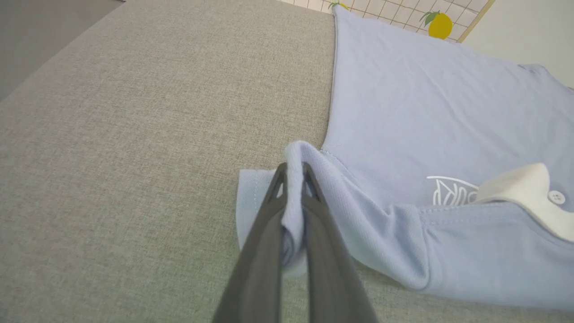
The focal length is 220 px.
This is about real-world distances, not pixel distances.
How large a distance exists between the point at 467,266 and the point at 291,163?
0.430ft

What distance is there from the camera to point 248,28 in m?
0.264

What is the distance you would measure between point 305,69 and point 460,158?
17.1cm

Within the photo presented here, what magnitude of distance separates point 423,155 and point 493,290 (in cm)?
10.5

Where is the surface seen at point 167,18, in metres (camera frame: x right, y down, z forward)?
(-0.146, -0.164, 0.261)

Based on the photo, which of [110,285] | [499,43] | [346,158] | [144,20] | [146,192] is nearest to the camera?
[110,285]

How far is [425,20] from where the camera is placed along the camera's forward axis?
0.721 metres

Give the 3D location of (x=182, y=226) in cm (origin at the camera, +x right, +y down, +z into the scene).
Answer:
(-6.6, 4.8, 13.7)

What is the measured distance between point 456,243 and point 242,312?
5.74 inches

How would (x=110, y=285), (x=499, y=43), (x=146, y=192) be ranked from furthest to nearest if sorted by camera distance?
(x=499, y=43) > (x=146, y=192) > (x=110, y=285)

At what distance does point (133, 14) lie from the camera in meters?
0.265

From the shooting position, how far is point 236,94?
0.651 feet

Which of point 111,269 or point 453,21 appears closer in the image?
point 111,269

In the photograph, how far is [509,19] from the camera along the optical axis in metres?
0.795

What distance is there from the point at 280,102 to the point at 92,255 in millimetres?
171

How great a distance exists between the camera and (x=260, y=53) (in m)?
0.237

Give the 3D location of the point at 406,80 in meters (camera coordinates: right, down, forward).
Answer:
(0.137, -0.082, 0.246)

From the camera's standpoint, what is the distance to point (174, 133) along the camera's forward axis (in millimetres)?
170

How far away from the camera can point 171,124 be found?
174mm

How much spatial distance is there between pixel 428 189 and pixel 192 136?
0.631ft

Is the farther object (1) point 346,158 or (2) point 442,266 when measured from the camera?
(1) point 346,158

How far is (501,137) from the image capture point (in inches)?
8.58
